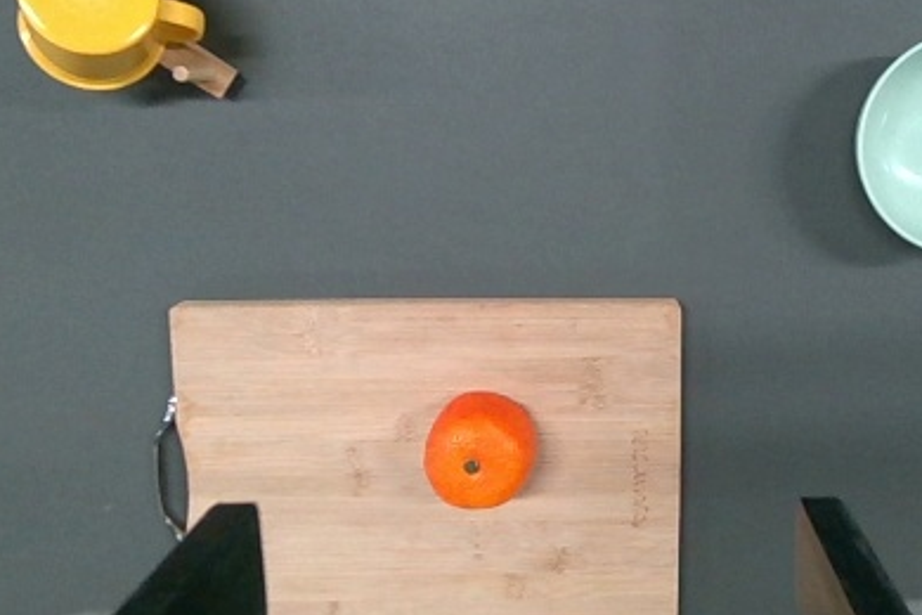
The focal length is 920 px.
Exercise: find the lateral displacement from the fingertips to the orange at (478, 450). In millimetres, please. Left 57mm
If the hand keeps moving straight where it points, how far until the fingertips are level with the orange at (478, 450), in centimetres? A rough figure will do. 37cm
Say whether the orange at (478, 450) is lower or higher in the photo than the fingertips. Higher
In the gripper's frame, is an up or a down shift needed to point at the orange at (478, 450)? Down
